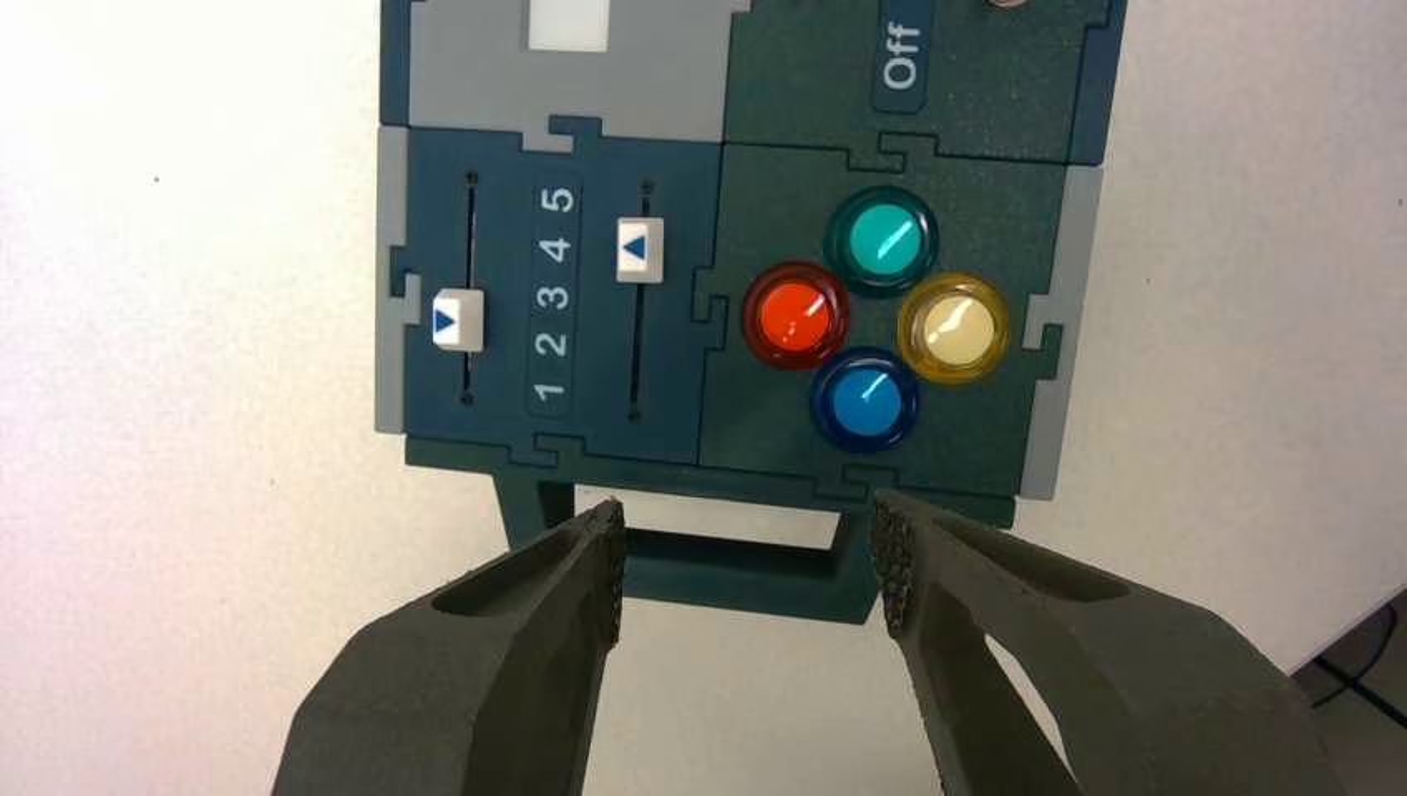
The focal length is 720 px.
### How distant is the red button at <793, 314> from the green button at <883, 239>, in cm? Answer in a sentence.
The Euclidean distance from the green button at <883, 239> to the red button at <793, 314> measures 3.2 cm.

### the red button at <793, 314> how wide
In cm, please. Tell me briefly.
Edge to edge, the red button at <793, 314> spans 3.1 cm.

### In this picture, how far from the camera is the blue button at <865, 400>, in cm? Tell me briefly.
The depth of the blue button at <865, 400> is 20.9 cm.

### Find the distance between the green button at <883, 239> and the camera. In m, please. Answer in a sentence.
Looking through the camera, the green button at <883, 239> is about 0.202 m away.

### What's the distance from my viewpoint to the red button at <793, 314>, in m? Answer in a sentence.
The estimated depth of the red button at <793, 314> from the camera is 0.208 m.

